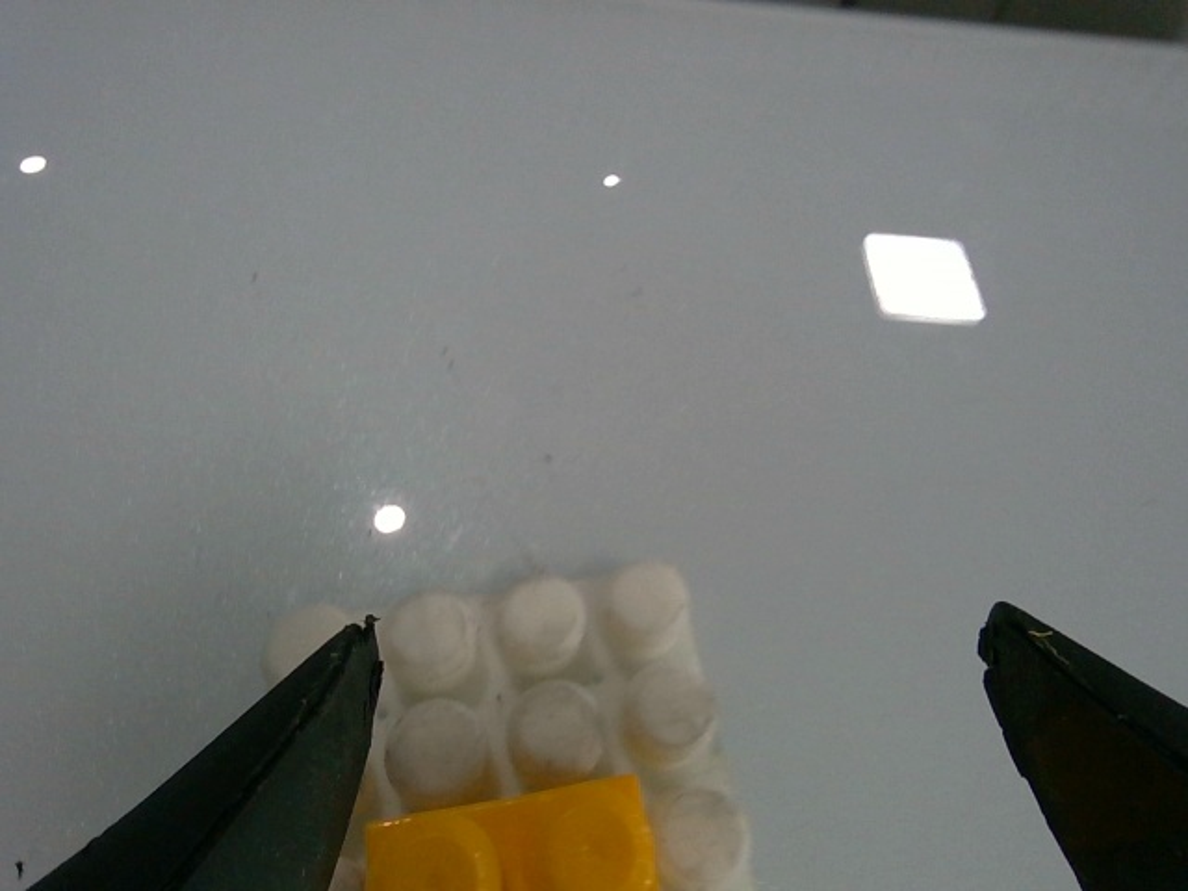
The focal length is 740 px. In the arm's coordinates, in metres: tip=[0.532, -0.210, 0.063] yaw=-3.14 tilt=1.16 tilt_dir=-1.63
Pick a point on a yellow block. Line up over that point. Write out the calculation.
Yellow block: at (580, 836)
Spot straight below the gripper: (556, 793)
Error right in the picture ≈ 0.001 m
Error up in the picture ≈ -0.016 m
Picture right, in the arm's axes = (cos(yaw), sin(yaw)) = (cos(-3.14), sin(-3.14)) = (-1.000, -0.002)
Picture up, in the arm's axes = (-sin(yaw), cos(yaw)) = (0.002, -1.000)
Move = error right × picture right + error up × picture up = 0.001 × (-1.000, -0.002) + (-0.016) × (0.002, -1.000) = (-0.001, 0.016) m
Target = tip + move = (0.532, -0.210) + (-0.001, 0.016) = (0.531, -0.194) m
Length of the move = √((-0.001)² + 0.016²) = 0.016 m
Already lined up (within 0.02 m)? 0.016 < 0.02, so yes
